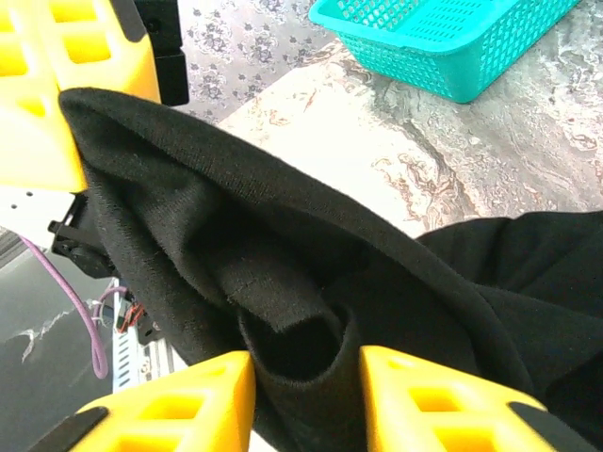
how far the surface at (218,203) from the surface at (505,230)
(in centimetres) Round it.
That's roughly 27 centimetres.
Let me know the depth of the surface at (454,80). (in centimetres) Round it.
Roughly 38 centimetres from the viewpoint.
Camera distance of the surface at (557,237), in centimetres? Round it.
26 centimetres, roughly.
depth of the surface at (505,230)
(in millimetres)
Looks like 288 millimetres.
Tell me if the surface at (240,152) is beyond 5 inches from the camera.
no
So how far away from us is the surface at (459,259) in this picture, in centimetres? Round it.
It's 29 centimetres away.
